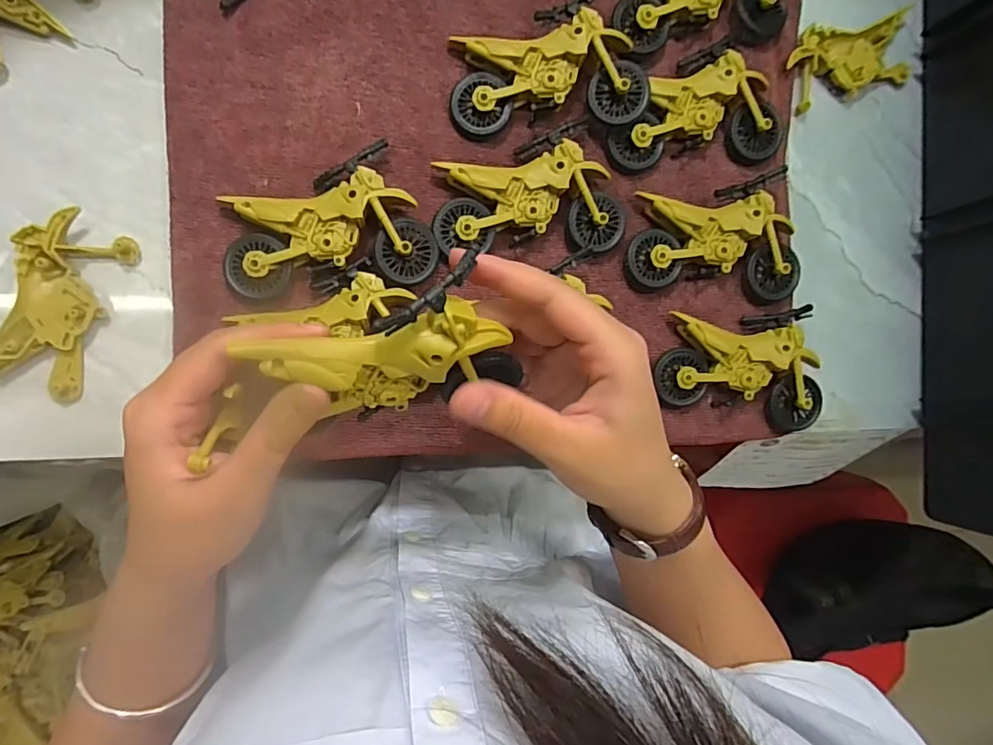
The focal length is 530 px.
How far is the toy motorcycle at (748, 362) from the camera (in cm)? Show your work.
Endpoints: (653, 366), (820, 366)
Real size ≈ 10.9 cm
Size in pixels = 820 - 653 = 167 px
Depth = focal length * real size / size in pixels = 530 * 10.9 / 167 = 34.6 cm
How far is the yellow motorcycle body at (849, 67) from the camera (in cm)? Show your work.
Endpoints: (799, 92), (912, 68)
Real size ≈ 7.9 cm
Size in pixels = sqrt((912 - 799)^2 + (92 - 68)^2) = 116 px
Depth = focal length * real size / size in pixels = 530 * 7.9 / 116 = 36.1 cm
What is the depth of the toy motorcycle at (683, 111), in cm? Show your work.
Endpoints: (607, 135), (780, 135)
Real size ≈ 11.1 cm
Size in pixels = 780 - 607 = 173 px
Depth = focal length * real size / size in pixels = 530 * 11.1 / 173 = 34.0 cm
